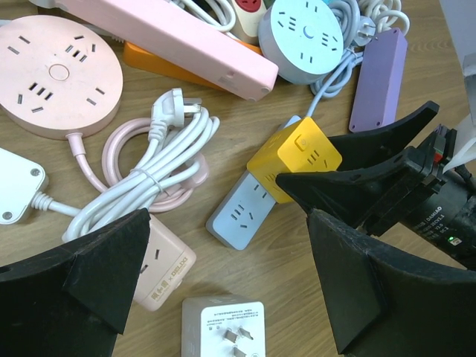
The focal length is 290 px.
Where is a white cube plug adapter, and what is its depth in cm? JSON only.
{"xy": [222, 329], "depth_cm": 23.7}
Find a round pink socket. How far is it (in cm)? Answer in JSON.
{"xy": [56, 74], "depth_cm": 23.7}
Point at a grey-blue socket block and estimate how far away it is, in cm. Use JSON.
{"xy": [244, 213], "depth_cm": 29.7}
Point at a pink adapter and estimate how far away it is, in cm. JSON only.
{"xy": [162, 266], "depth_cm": 22.5}
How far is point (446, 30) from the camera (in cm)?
60.4
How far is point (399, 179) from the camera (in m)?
0.192
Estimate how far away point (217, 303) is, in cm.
25.0
